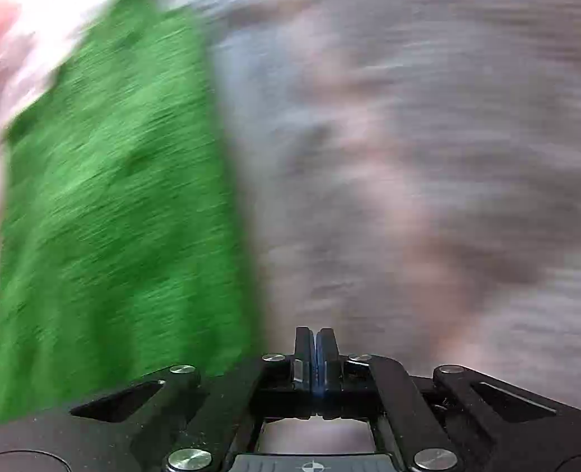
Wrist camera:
Q1. Can you measure pixel column 453, row 292 to pixel column 24, row 384? In cm, please. Digits only.
A1. 37.2

Q2. Pick the farther one: pixel column 115, row 302 or the grey herringbone blanket at column 509, row 130.
A2. pixel column 115, row 302

Q3. If I'm looking through this camera, how far away is pixel column 24, row 384? In cm, please. Digits only.
A3. 31.6

Q4. Find the depth of pixel column 453, row 292. In cm, please. Digits only.
A4. 16.4

Q5. checking depth order, pixel column 217, row 239 or pixel column 487, row 105 nearer the camera?
A5. pixel column 487, row 105

